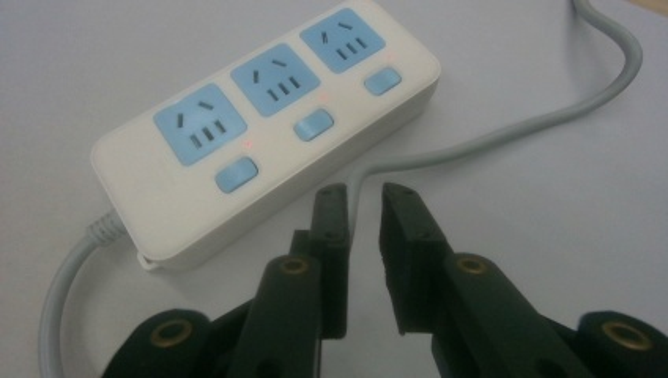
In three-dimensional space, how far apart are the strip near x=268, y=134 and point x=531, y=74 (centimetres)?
16.6
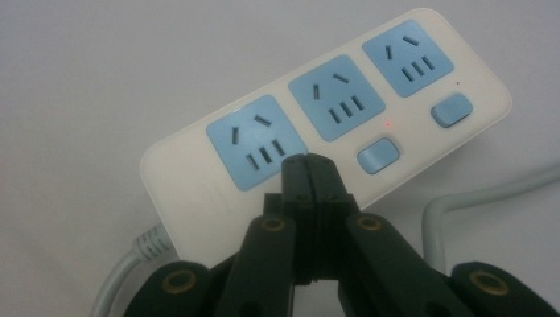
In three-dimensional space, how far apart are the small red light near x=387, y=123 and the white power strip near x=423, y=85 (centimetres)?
2.7
